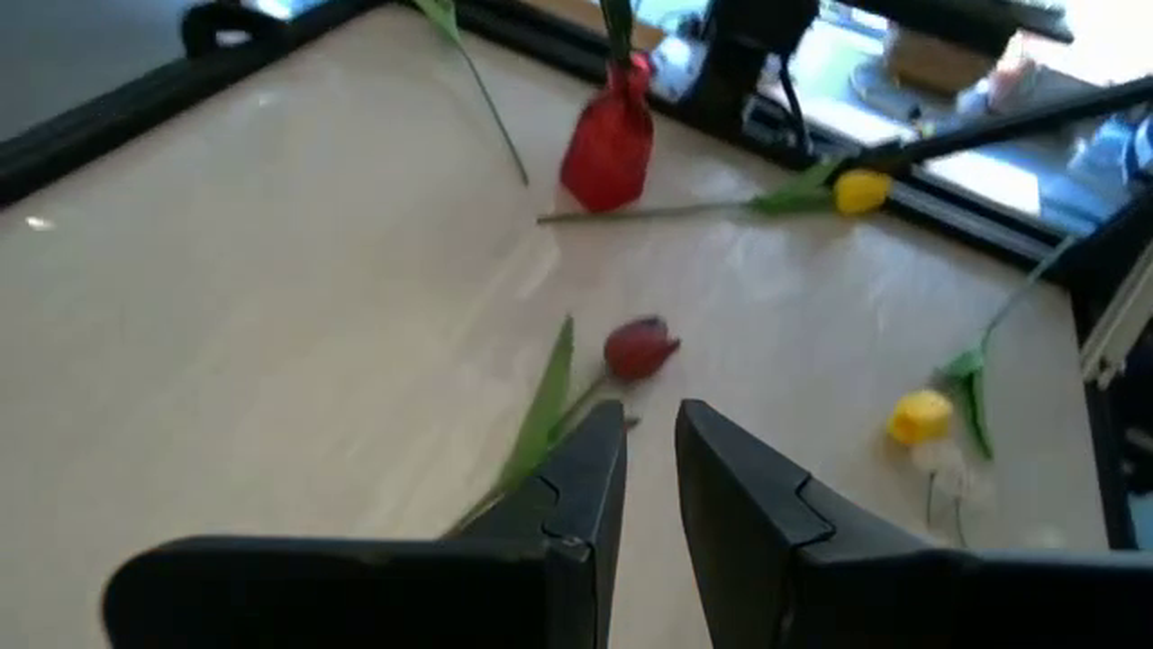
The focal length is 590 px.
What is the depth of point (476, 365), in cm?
36.3
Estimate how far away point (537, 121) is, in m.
0.53
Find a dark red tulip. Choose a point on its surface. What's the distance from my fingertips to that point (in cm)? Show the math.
Where the fingertips would meet: at (636, 432), depth ≈ 11.0 cm
Dark red tulip: at (638, 347), depth ≈ 36.6 cm
Forward = object depth - fingertip depth = 36.6 - 11.0 = 25.6 cm
Right of the fingertips ≈ 2.5 cm
Down from the fingertips ≈ -0.9 cm
Distance = √(forward² + right² + down²) = √(25.6² + 2.5² + (-0.9)²) = 25.7 cm
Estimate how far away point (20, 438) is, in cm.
28.4
